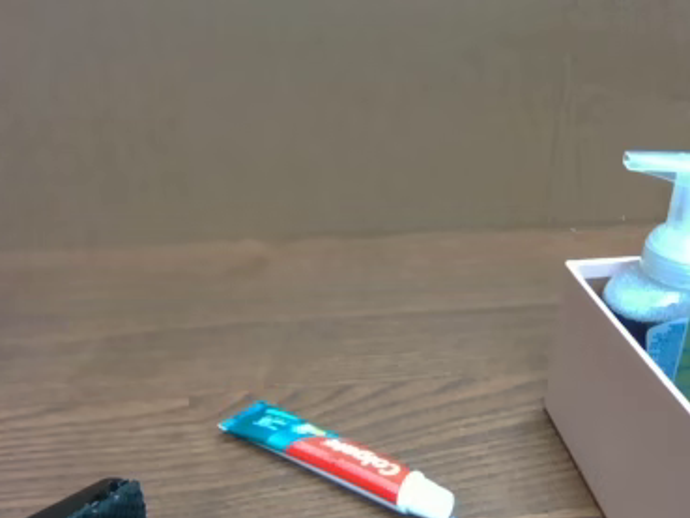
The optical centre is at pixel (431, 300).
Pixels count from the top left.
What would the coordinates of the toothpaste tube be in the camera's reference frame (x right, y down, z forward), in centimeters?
(-9.3, 7.2, 34.7)
